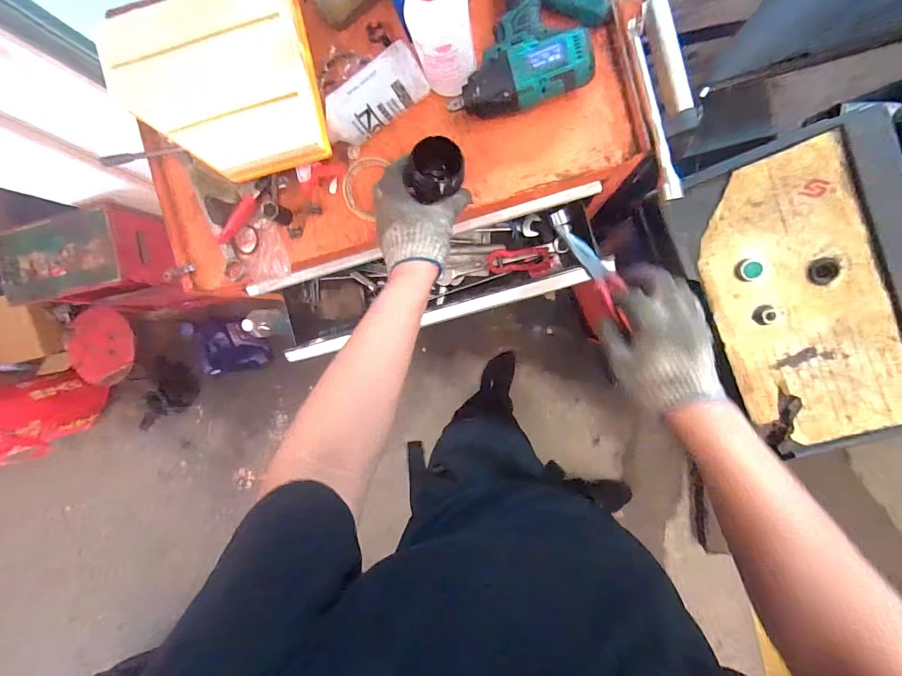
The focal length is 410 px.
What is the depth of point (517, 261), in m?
0.775
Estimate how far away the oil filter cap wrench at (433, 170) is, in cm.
51.7
